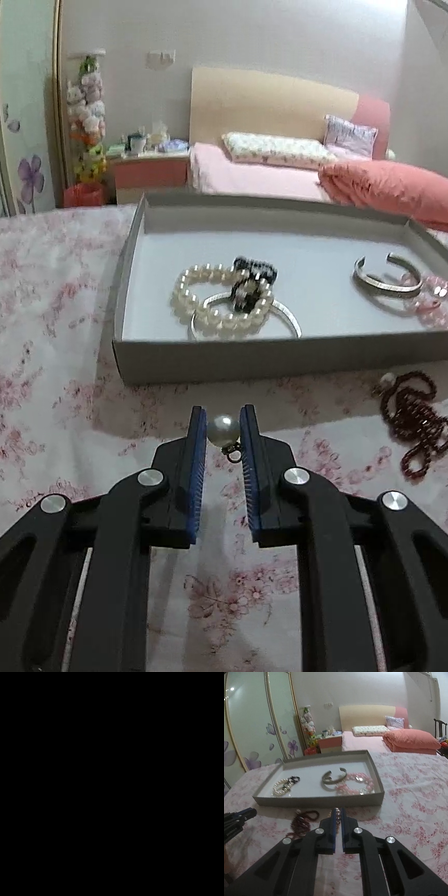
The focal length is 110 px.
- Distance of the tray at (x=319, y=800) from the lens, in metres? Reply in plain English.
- Looks like 0.192 m.
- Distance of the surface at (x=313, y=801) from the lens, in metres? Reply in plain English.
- Looks like 0.196 m.
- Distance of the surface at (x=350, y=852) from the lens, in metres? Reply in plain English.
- Looks like 0.063 m.
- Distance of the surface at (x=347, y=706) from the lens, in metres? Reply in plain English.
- Looks like 1.653 m.
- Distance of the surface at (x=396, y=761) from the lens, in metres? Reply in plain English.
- Looks like 0.310 m.
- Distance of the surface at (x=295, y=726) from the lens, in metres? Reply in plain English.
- Looks like 1.788 m.
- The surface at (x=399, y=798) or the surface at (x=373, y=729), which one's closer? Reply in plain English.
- The surface at (x=399, y=798), by the look of it.
